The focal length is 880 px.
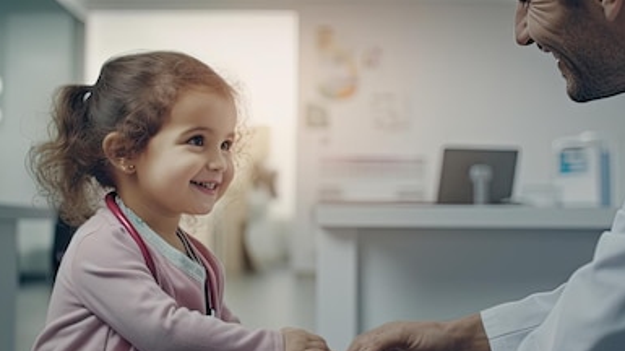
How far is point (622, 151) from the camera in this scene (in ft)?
22.3

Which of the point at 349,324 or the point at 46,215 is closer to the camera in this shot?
the point at 349,324

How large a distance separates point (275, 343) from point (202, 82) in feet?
1.32

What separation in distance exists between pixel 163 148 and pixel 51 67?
520 cm

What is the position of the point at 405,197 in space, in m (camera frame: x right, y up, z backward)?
(0.74, -0.18, -7.04)

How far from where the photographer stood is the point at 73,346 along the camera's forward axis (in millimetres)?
1210

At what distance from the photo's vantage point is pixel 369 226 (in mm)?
2478

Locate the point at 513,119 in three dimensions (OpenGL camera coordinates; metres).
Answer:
(1.61, 0.45, -6.98)

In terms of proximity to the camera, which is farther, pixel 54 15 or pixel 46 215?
pixel 54 15

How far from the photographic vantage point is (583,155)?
2.83 m

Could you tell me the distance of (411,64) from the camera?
23.0 ft

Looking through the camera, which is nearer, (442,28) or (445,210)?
(445,210)

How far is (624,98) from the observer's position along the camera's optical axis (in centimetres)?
684

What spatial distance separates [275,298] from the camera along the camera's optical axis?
618 cm

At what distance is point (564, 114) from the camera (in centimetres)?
697

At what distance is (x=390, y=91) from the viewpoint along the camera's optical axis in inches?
275

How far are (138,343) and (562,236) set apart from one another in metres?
1.67

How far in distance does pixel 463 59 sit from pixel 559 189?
4.22 meters

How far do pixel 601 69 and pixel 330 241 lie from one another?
1586 millimetres

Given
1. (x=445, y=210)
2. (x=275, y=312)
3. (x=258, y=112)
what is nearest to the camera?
(x=445, y=210)

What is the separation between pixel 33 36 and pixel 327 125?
92.6 inches

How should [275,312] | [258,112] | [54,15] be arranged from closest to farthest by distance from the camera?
1. [275,312]
2. [54,15]
3. [258,112]

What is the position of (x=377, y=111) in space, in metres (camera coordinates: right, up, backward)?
(0.52, 0.51, -6.99)
